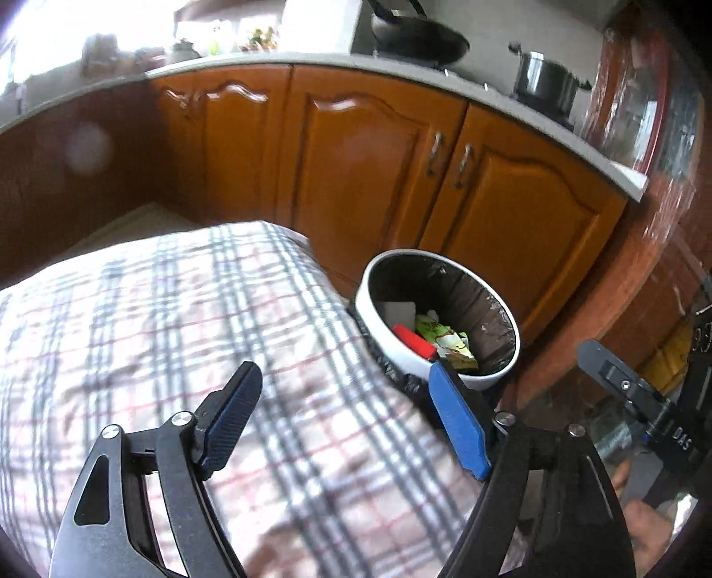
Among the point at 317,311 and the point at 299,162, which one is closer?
the point at 317,311

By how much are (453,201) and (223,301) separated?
1.825 feet

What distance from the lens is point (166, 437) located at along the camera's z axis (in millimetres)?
58

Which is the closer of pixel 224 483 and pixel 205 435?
pixel 205 435

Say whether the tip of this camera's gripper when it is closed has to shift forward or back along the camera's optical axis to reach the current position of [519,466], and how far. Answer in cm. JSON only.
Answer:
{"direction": "back", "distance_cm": 8.2}

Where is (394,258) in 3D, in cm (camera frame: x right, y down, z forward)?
(6.6, -4.4, 34.4)

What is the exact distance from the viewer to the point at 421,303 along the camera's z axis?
1.294ft

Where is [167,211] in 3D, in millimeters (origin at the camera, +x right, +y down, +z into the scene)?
(-907, -416, 1165)

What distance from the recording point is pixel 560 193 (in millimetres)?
448

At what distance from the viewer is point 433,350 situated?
0.240 metres

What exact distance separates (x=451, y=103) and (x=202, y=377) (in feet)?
2.130

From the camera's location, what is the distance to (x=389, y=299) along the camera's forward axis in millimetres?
361

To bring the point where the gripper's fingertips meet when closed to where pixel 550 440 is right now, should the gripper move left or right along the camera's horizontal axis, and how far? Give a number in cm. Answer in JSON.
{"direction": "right", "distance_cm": 6.5}

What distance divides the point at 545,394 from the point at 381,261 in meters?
0.688

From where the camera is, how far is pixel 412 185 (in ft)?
2.023

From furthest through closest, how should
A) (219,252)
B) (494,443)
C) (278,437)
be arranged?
(219,252) > (278,437) > (494,443)

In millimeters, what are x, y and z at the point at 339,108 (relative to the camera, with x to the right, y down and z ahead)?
(-8, -461, 576)

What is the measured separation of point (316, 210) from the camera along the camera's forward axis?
2.594 feet

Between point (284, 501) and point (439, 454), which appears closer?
point (284, 501)

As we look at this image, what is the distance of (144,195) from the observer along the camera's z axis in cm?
112.4

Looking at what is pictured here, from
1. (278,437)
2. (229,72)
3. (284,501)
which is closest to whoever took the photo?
(284,501)

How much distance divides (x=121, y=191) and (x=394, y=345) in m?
1.492

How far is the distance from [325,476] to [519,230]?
2.132 feet

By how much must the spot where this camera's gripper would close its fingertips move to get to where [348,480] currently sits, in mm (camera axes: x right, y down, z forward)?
(4, 95, 27)

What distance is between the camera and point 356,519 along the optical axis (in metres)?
0.136

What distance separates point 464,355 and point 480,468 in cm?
26.2

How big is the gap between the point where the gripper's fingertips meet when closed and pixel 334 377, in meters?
0.103
